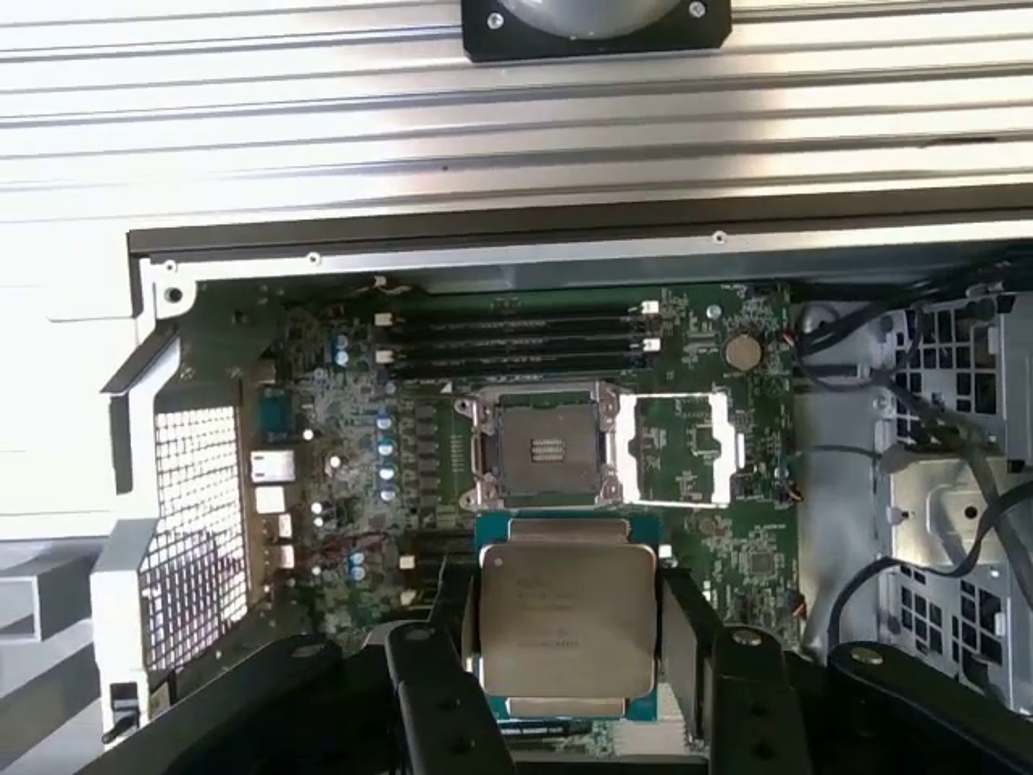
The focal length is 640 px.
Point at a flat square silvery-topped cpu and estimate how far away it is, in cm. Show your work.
Pixel: (567, 627)
Endpoints: (566, 698), (569, 543)
Span in pixels = √((569 - 566)² + (698 - 543)²) = 155 px
Real span ≈ 3.8 cm
Depth = focal length · real span / span in pixels = 640 · 3.8 / 155 = 15.7 cm
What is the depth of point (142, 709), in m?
0.227
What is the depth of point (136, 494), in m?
0.237
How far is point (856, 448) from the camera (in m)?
0.382
